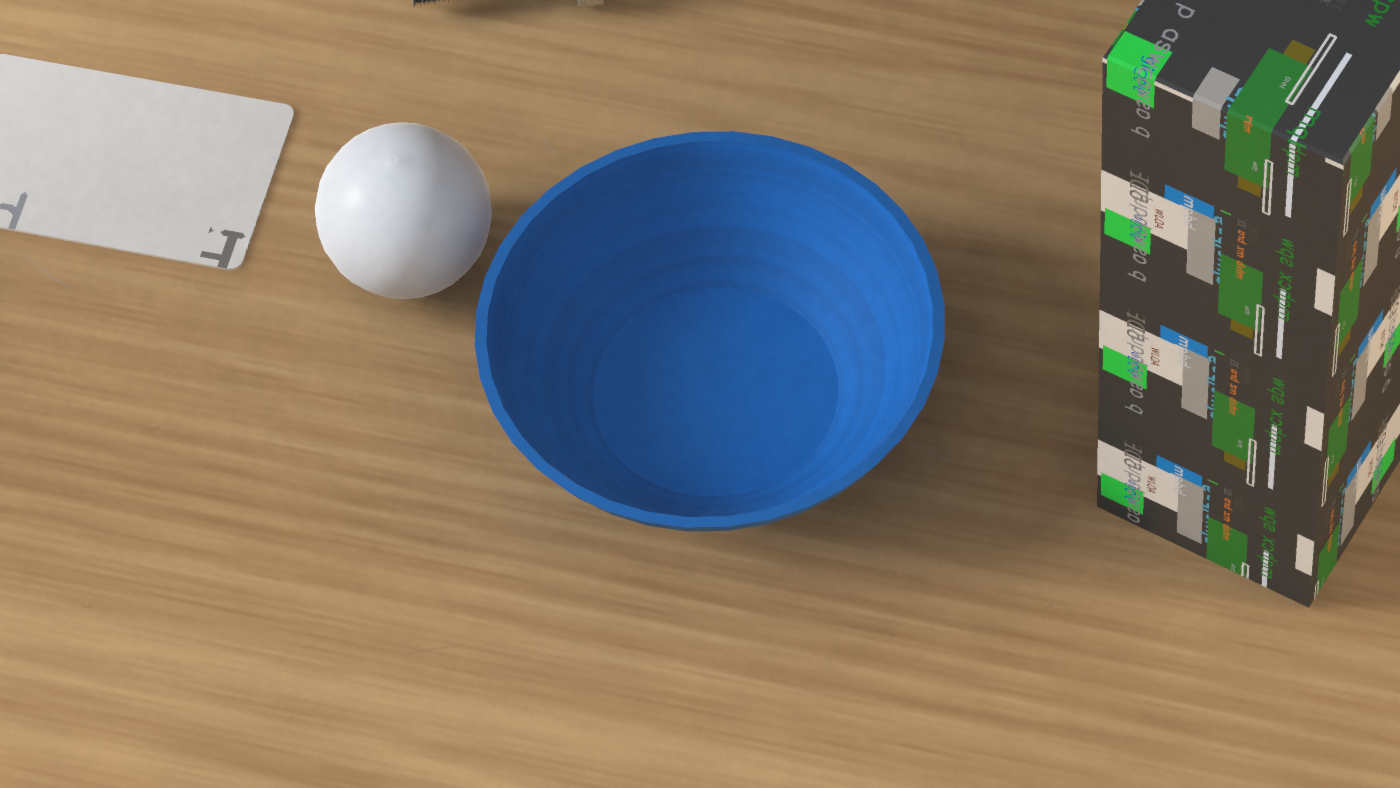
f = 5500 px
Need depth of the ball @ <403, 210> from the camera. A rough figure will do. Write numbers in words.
One hundred forty centimetres.

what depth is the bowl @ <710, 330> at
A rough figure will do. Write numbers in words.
One hundred forty-three centimetres.

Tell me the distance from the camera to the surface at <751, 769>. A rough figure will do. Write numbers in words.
One hundred thirty-six centimetres.

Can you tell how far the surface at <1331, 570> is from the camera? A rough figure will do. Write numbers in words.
One hundred thirty-eight centimetres.

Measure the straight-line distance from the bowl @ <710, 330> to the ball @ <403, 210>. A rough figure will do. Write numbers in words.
Nine centimetres.

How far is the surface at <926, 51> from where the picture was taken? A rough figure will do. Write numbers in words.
One hundred forty-seven centimetres.

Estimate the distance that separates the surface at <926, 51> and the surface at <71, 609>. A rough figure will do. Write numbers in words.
Twenty-eight centimetres.

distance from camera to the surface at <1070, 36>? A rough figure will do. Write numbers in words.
One hundred forty-seven centimetres.

